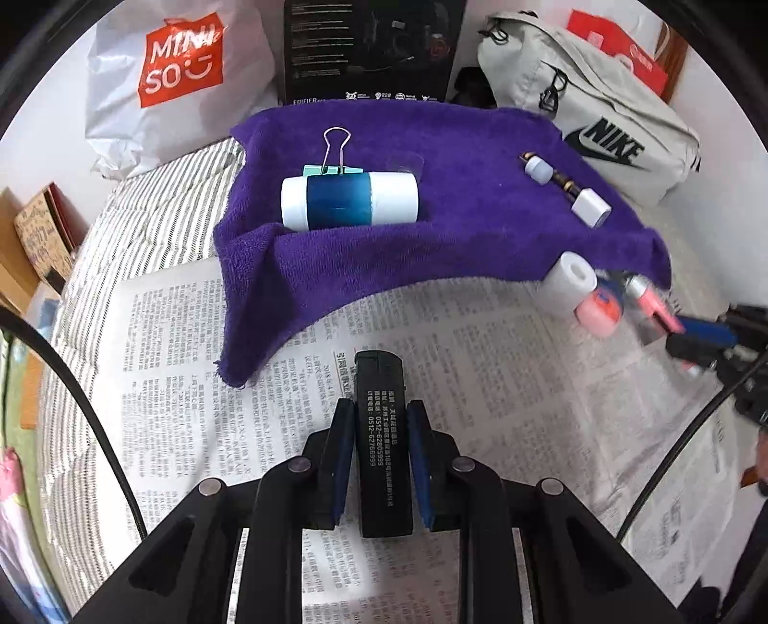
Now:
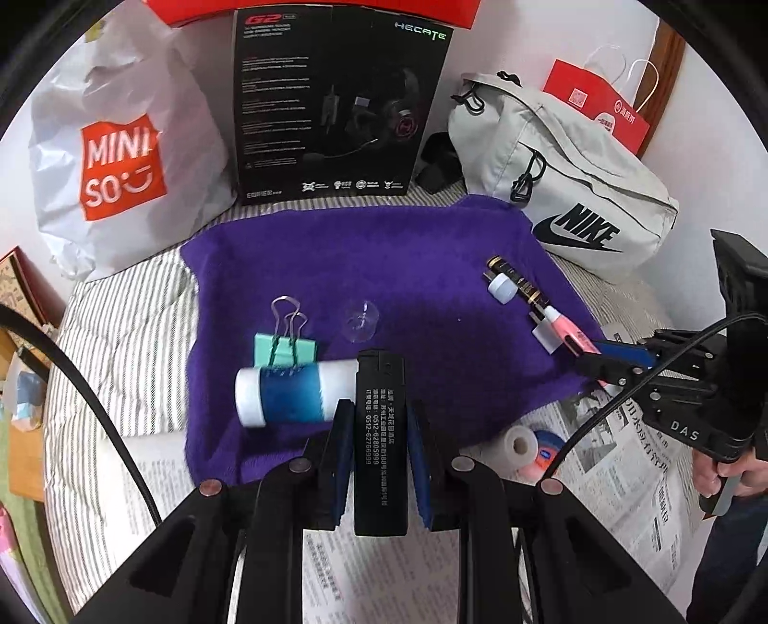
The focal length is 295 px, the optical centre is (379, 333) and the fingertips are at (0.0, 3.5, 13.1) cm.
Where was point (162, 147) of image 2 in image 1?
[225, 41]
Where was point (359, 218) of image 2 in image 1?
[400, 108]
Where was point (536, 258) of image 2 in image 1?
[569, 160]
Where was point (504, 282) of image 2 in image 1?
[539, 163]
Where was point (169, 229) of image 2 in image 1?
[218, 121]
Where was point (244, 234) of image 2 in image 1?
[293, 116]
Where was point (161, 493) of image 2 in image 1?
[172, 317]
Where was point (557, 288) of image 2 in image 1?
[590, 183]
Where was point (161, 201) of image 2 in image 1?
[216, 90]
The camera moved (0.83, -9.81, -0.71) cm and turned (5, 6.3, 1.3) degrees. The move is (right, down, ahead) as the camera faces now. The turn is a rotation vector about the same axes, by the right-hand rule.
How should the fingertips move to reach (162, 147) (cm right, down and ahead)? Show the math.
Same point in image 1: (225, 41)
Lens distortion: too large to triangulate
Depth by eye ≈ 14.0 cm
Right of the camera ≈ -16.0 cm
Down from the camera ≈ -13.7 cm
From the fingertips = (right, down, depth) - fingertips = (-16.0, -13.7, 14.0) - (0.0, 3.5, 13.1) = (-16.0, -17.2, 0.9) cm
Is that point where the fingertips would close? no
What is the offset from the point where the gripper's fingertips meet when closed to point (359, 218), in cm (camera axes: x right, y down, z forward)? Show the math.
Same point in image 1: (400, 108)
Lens distortion: too large to triangulate
Depth by eye ≈ 26.0 cm
Right of the camera ≈ -1.8 cm
Down from the camera ≈ -10.7 cm
From the fingertips = (right, down, depth) - fingertips = (-1.8, -10.7, 26.0) - (0.0, 3.5, 13.1) = (-1.8, -14.2, 12.9) cm
Is that point where the fingertips would close? no
